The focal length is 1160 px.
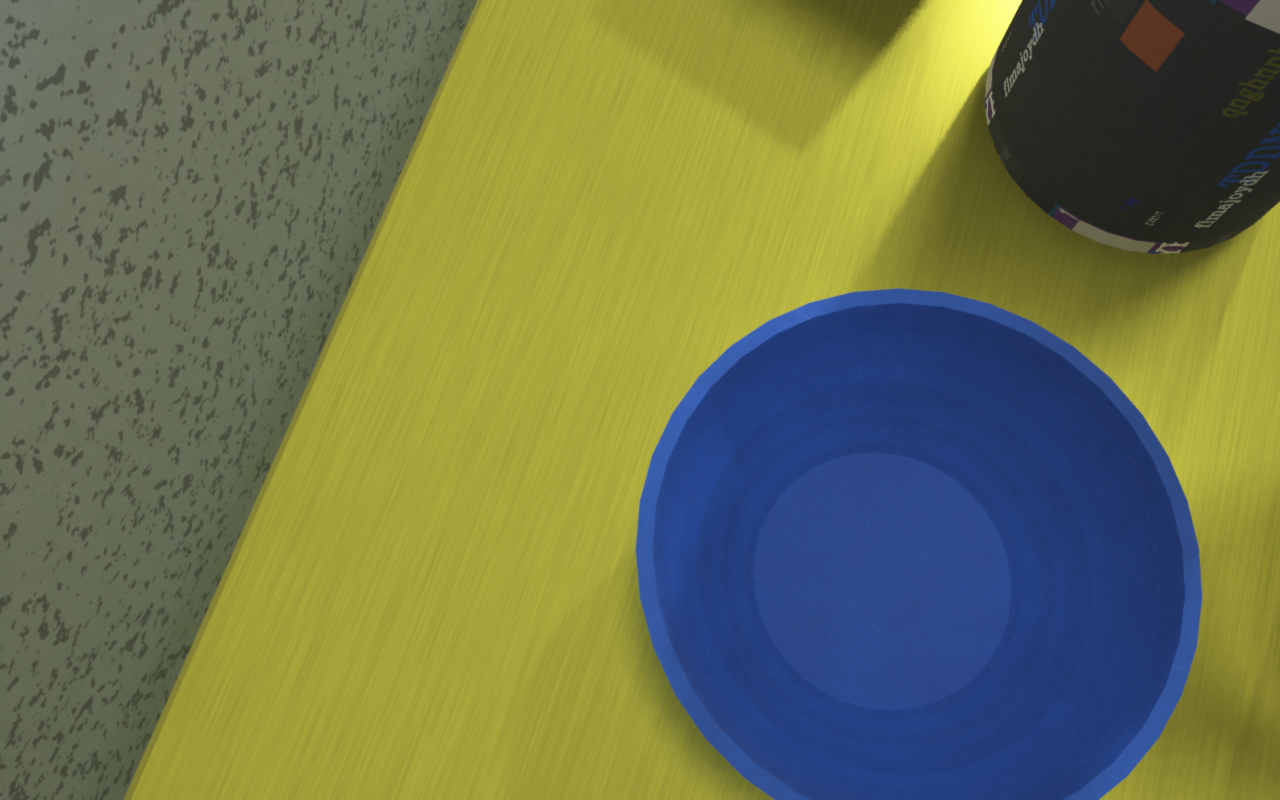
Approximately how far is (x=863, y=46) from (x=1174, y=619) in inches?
5.86

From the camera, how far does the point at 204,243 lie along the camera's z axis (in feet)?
1.980

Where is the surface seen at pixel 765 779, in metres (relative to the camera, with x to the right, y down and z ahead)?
(0.021, 0.063, 0.194)

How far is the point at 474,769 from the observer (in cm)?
22.6

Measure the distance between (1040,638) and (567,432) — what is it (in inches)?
4.08

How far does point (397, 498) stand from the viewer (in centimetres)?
24.2

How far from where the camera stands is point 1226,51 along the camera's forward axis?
193mm

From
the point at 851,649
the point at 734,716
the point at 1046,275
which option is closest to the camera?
the point at 734,716

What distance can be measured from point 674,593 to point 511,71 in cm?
13.4

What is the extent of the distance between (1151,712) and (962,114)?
0.142m

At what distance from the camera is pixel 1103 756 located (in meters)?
0.199

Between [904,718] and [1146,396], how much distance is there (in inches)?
3.52

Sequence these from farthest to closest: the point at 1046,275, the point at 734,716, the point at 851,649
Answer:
1. the point at 1046,275
2. the point at 851,649
3. the point at 734,716

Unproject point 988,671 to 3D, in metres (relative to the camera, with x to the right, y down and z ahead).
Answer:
(0.068, 0.053, 0.228)

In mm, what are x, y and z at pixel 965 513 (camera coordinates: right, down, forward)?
(67, 23, 239)

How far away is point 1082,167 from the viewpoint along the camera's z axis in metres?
0.238

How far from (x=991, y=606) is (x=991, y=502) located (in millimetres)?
21

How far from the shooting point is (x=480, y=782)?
0.739 feet

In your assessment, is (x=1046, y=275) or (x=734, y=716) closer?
(x=734, y=716)

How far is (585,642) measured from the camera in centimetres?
23.4

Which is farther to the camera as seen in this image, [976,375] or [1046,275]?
[1046,275]

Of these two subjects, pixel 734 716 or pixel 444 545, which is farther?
pixel 444 545

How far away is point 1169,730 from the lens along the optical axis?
9.06 inches
